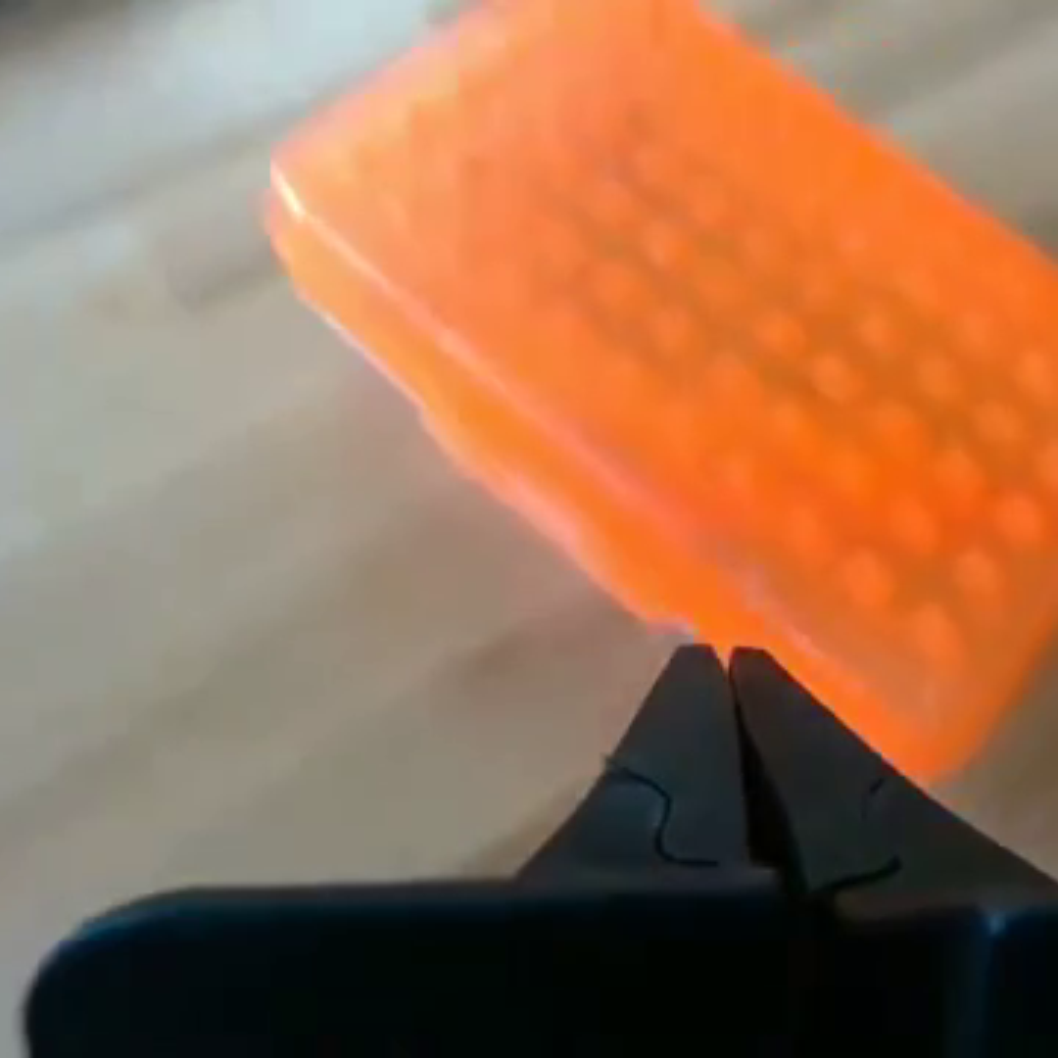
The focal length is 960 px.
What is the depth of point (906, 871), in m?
0.06
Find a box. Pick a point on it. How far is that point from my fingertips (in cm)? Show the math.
Where the fingertips would meet: pixel (740, 702), depth ~ 11.0 cm
Box: pixel (736, 368), depth ~ 21.3 cm
Ahead = object depth - fingertip depth = 21.3 - 11.0 = 10.3 cm
Right of the fingertips ~ 0.9 cm
Down from the fingertips ~ -5.6 cm
Total distance = sqrt(ahead**2 + right**2 + down**2) = sqrt(10.3**2 + 0.9**2 + (-5.6)**2) = 11.8 cm
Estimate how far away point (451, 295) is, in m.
0.21
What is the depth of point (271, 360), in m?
0.27
